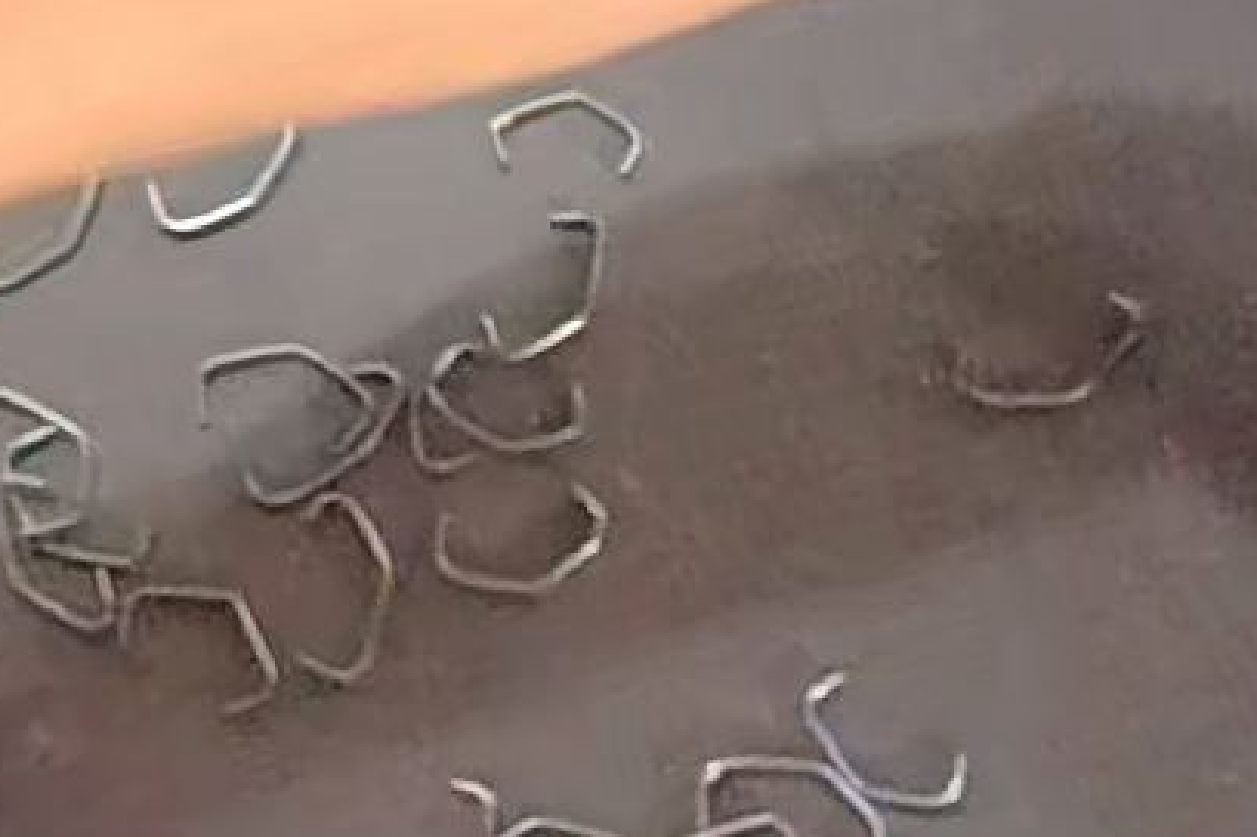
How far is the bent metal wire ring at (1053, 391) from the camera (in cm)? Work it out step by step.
Endpoints: (954, 396), (1148, 321)
Physical span ≈ 4.3 cm
Apparent span = sqrt((1148 - 954)^2 + (396 - 321)^2) = 208 px
Focal length ≈ 1860 px
Distance from the camera = focal length * physical span / apparent span = 1860 * 4.3 / 208 = 38.5 cm
